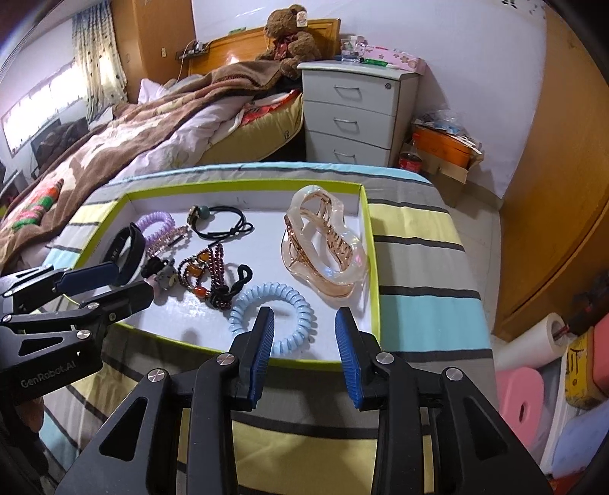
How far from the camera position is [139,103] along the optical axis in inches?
51.08

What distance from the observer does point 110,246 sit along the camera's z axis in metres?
0.18

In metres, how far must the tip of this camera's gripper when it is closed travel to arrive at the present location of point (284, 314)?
0.03

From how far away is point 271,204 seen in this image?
224 millimetres

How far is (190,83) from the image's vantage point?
92.3 cm

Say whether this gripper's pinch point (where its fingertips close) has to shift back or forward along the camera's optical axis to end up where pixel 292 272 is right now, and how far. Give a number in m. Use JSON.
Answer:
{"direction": "forward", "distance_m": 0.046}

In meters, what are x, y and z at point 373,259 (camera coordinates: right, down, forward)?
(0.045, 0.003, 0.145)

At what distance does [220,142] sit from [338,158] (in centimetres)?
51.1

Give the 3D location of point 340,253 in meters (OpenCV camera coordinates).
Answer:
(0.026, -0.002, 0.163)

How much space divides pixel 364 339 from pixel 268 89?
1.05 m

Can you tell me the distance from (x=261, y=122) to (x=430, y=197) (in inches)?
29.70

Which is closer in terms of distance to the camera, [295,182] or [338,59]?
[295,182]

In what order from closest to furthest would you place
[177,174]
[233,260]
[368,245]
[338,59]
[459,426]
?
[459,426]
[368,245]
[233,260]
[177,174]
[338,59]

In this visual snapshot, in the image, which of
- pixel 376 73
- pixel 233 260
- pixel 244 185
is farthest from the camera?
pixel 376 73

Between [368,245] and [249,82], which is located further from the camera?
[249,82]

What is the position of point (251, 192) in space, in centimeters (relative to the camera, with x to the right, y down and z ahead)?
(-5.0, -6.1, 21.7)

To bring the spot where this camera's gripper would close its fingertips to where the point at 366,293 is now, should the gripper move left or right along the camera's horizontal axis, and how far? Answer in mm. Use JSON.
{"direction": "right", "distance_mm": 41}

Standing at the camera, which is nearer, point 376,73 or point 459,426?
point 459,426

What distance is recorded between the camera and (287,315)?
0.523 ft

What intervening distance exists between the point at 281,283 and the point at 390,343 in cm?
9.0

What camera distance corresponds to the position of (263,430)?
111 millimetres

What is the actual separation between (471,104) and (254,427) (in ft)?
4.43

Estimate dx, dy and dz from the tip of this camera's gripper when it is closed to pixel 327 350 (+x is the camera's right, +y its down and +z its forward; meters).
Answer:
(0.015, 0.025, 0.012)

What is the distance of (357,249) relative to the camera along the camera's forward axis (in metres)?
0.15

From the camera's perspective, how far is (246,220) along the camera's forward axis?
8.63 inches

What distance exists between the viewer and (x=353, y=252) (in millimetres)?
147

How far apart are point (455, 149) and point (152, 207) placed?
3.607 ft
